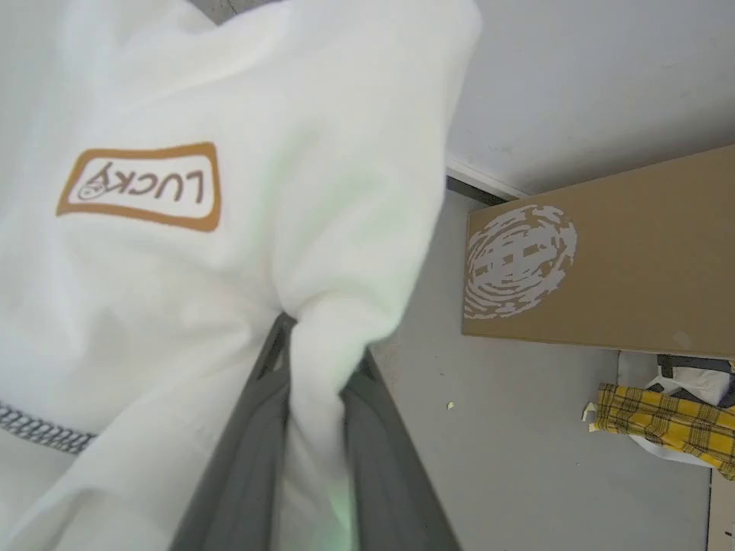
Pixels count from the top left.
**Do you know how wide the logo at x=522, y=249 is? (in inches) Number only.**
6.8

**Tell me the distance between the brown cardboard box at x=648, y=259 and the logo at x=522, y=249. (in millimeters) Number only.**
174

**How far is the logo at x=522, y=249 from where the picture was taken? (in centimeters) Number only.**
63.4

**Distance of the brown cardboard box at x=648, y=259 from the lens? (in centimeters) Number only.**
48.9

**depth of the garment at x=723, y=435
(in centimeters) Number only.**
71.8

